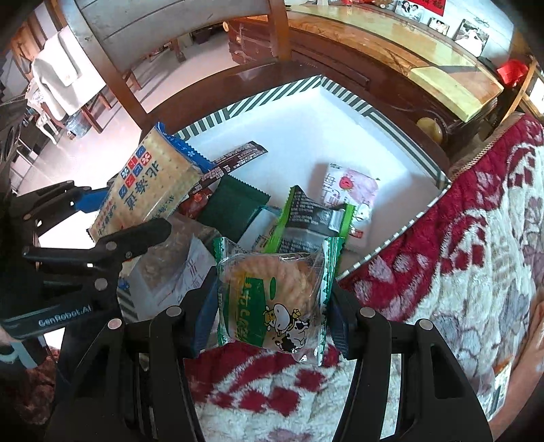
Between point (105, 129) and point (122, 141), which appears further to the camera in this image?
point (105, 129)

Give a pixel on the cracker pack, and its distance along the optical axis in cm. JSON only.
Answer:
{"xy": [150, 184], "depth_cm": 12.3}

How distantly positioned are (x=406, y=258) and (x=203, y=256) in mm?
192

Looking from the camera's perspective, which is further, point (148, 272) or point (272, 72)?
point (272, 72)

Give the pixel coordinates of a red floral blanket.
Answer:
(459, 255)

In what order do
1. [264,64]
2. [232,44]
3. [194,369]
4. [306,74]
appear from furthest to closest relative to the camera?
[232,44]
[264,64]
[306,74]
[194,369]

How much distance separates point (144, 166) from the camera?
0.415ft

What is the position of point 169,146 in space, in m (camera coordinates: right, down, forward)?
(-0.068, -0.052, 0.125)

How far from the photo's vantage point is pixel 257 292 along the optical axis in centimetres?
9.3

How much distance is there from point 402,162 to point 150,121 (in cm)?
40.6

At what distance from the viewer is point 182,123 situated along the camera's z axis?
0.288m

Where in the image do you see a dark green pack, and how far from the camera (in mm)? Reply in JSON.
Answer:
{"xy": [235, 204], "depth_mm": 181}

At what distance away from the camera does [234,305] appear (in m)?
0.098

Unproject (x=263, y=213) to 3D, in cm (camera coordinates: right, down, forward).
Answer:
(-0.5, -0.7, 17.3)

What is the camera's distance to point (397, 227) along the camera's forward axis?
16.9 centimetres

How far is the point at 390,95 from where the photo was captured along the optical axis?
0.411m

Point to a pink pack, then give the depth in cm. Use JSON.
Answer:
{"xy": [350, 190], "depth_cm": 17.5}

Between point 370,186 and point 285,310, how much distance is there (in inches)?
5.55

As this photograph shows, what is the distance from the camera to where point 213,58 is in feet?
4.178

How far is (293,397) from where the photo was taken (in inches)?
5.48

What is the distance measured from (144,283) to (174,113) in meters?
0.286

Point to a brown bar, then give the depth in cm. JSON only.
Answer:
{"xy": [235, 163], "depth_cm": 20.4}
